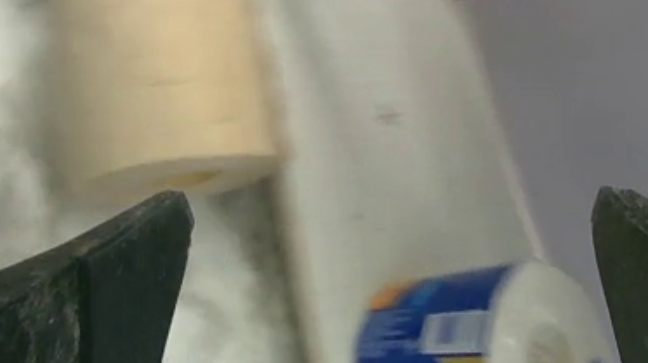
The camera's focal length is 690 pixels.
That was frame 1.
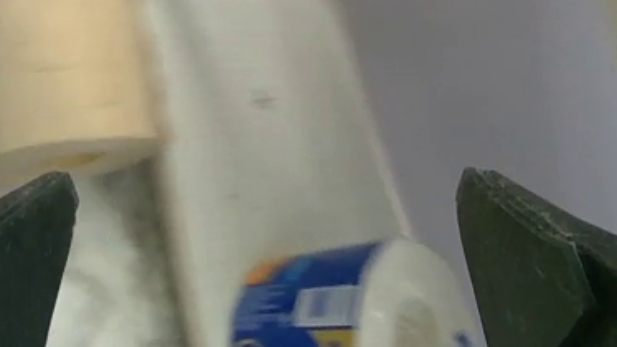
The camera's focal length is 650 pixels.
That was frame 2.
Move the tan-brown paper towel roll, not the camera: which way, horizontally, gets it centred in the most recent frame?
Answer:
right
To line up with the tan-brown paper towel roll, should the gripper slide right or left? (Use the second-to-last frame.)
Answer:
left
